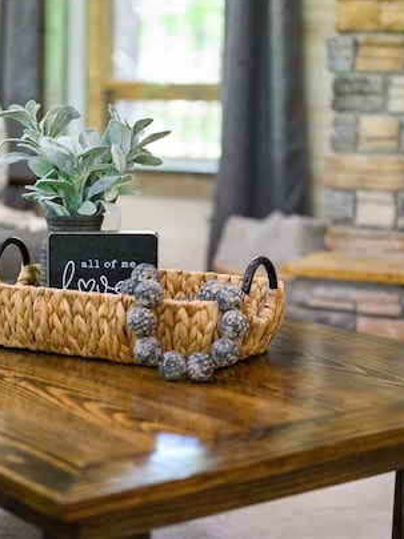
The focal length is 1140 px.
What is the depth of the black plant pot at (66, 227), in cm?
183.7
